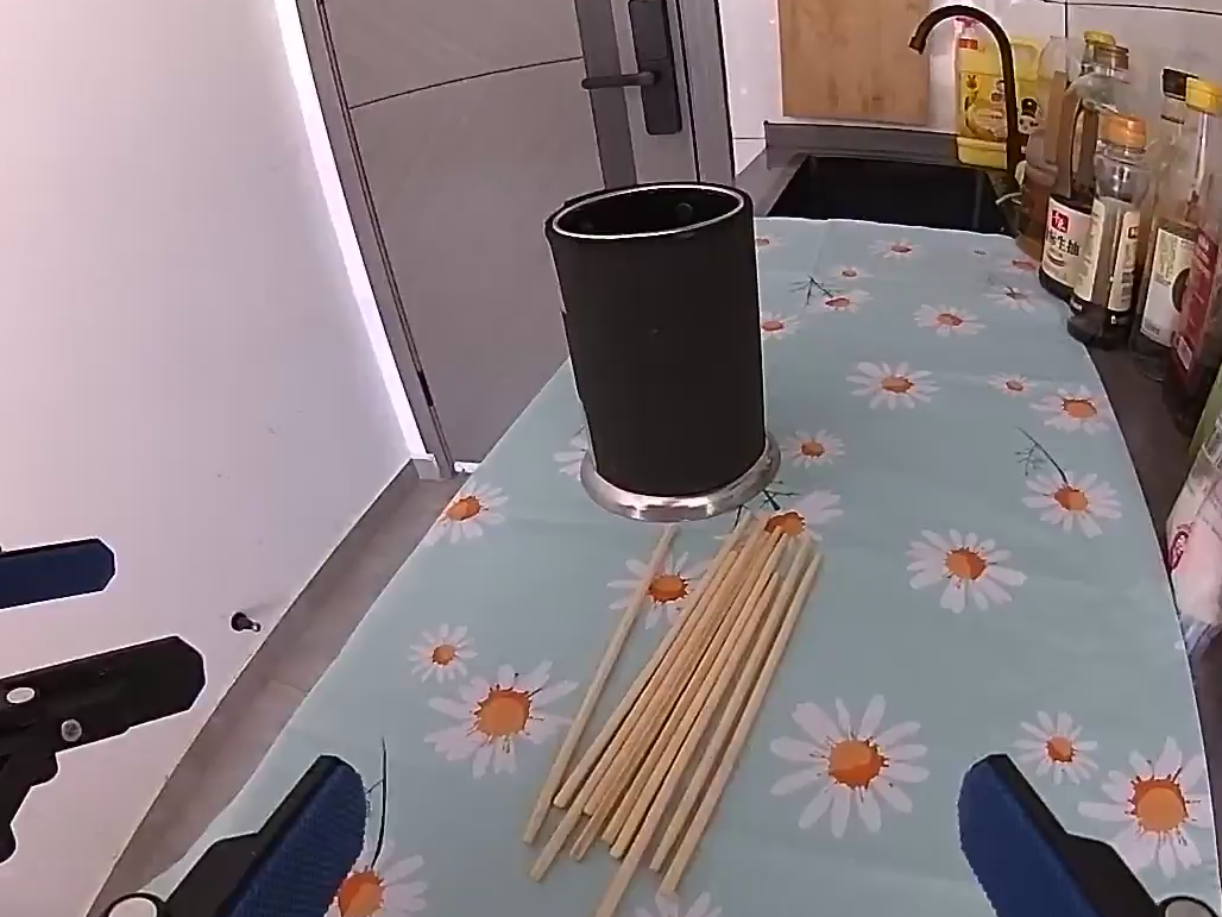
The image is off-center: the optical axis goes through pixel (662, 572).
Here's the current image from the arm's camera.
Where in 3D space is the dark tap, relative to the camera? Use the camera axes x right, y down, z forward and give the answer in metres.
(0.419, -0.785, 0.755)
